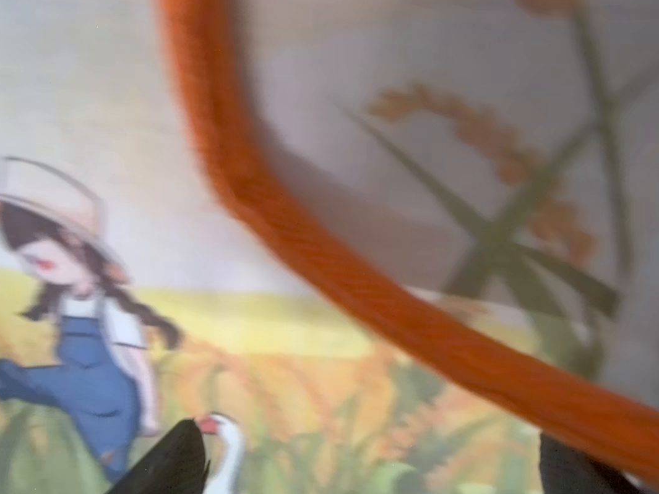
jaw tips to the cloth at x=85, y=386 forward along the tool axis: 33 mm.
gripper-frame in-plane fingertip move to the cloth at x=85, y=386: Left by 95 mm, down by 23 mm.
